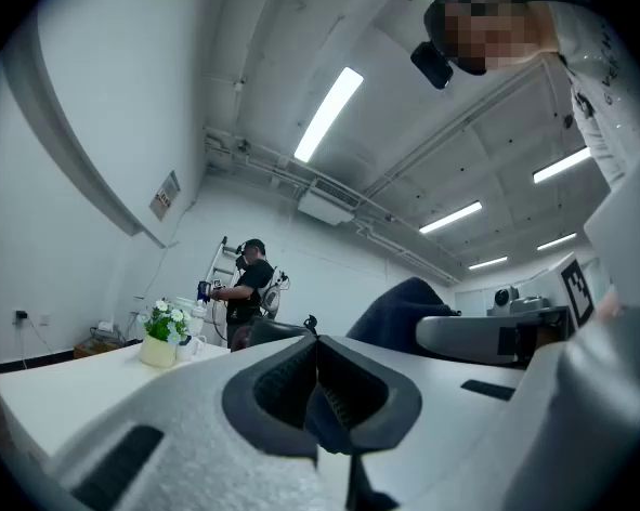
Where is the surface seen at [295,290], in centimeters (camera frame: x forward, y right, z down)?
(269.6, -41.8, 59.4)

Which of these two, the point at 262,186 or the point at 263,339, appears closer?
the point at 263,339

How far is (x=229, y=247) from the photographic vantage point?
2.35m

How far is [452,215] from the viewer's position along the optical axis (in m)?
2.25

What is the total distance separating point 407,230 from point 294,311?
10.434 ft

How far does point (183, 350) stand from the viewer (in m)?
0.39

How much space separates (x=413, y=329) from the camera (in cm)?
10.7

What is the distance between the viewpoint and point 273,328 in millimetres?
204

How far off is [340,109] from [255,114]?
1.26 meters

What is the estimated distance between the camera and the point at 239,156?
2.28 metres

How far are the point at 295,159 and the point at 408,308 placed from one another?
2.62 metres

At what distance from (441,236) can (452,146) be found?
2.55m

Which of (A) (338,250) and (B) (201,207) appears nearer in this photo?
(B) (201,207)

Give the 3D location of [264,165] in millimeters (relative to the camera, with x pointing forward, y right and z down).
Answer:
(2471, -922, -1529)

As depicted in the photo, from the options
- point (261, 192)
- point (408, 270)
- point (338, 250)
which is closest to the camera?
point (261, 192)

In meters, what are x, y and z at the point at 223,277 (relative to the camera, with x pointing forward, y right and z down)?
(2.228, -1.445, 0.333)

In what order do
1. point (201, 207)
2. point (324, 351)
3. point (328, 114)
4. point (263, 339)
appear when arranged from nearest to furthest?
point (324, 351)
point (263, 339)
point (328, 114)
point (201, 207)

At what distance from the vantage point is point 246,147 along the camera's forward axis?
1.88m

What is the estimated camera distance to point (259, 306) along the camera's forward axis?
127.1 cm

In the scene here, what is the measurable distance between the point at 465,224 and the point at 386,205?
2.00m

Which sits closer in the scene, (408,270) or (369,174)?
(369,174)

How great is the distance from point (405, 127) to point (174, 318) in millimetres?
2794

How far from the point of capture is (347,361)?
0.248ft
